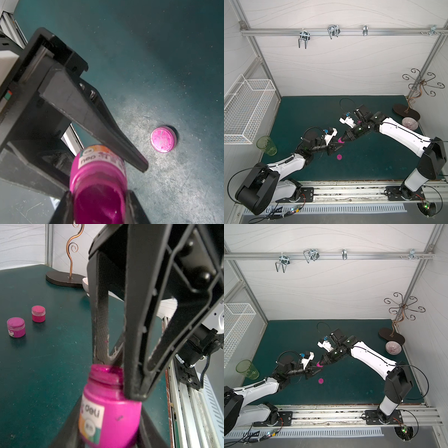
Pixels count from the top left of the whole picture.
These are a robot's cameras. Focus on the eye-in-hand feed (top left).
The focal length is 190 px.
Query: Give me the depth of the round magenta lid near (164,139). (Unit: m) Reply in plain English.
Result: Its depth is about 0.257 m.
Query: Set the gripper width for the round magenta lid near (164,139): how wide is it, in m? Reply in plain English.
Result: It measures about 0.038 m.
